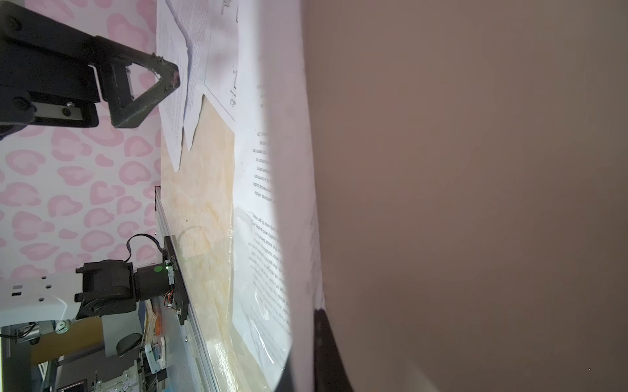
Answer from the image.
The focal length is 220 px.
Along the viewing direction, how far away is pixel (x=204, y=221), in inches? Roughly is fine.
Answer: That's 12 inches.
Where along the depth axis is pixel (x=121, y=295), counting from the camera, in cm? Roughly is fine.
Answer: It's about 40 centimeters away.
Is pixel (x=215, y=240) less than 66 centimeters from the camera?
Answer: yes
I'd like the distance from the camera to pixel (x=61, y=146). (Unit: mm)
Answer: Looks like 519 millimeters.
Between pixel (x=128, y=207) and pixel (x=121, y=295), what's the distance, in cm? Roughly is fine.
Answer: Best guess: 36 centimeters.
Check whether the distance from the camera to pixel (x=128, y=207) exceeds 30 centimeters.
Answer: yes
